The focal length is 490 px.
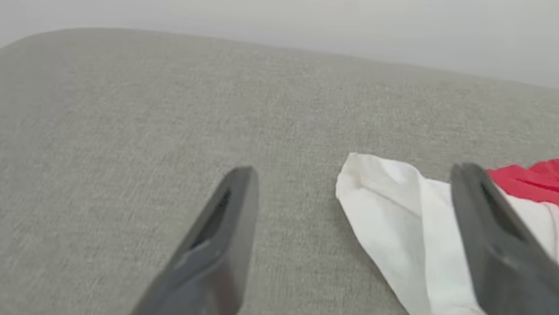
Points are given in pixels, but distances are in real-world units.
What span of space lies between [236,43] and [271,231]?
0.206 meters

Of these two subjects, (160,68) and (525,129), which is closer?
(525,129)

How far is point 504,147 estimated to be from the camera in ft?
0.976

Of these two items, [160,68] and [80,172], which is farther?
[160,68]

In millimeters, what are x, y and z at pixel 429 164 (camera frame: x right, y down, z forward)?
(92, 5, 290)

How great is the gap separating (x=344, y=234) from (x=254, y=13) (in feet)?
1.213

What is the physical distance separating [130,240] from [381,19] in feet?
1.296

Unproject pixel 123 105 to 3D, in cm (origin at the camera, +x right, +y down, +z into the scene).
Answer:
(-10.5, -3.6, 34.8)

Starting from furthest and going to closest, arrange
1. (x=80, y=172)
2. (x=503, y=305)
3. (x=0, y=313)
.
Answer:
1. (x=80, y=172)
2. (x=0, y=313)
3. (x=503, y=305)

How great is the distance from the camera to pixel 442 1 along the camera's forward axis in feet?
1.695

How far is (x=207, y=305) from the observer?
8.0cm

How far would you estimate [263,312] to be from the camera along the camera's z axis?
0.228 m

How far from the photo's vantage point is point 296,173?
0.291m

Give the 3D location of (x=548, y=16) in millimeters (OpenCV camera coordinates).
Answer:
(313, -163, 511)

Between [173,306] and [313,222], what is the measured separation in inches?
7.53

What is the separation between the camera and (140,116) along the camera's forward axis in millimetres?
336

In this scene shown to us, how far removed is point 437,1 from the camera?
1.698ft

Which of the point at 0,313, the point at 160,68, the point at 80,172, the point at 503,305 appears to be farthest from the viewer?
the point at 160,68

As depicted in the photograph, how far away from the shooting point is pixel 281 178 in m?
0.288

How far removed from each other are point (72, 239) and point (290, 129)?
5.39 inches

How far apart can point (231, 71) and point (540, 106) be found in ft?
0.771

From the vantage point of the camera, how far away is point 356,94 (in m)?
0.350

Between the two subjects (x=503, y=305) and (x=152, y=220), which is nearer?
(x=503, y=305)
